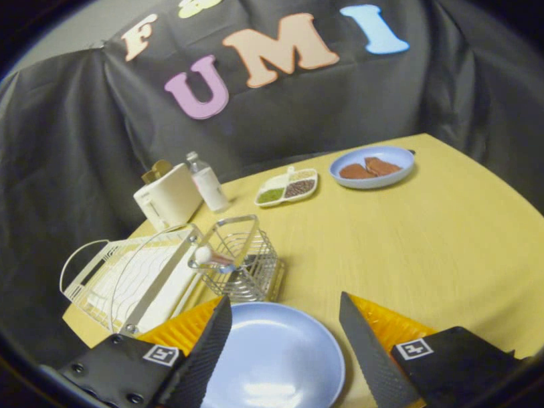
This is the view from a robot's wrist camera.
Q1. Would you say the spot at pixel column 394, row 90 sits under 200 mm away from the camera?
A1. no

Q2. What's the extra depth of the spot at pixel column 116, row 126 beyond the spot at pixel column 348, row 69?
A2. Roughly 318 mm.

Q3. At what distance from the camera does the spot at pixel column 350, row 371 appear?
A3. About 134 mm.

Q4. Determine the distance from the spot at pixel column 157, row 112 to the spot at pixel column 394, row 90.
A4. Roughly 991 mm.

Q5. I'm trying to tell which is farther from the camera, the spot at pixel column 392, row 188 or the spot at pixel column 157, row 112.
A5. The spot at pixel column 157, row 112 is the farther one.

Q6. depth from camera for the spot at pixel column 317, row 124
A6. I'd estimate 714 mm.

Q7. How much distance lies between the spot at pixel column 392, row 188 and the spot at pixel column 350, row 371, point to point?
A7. Straight line: 349 mm.

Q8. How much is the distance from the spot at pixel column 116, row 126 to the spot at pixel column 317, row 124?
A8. I'd say 1018 mm.

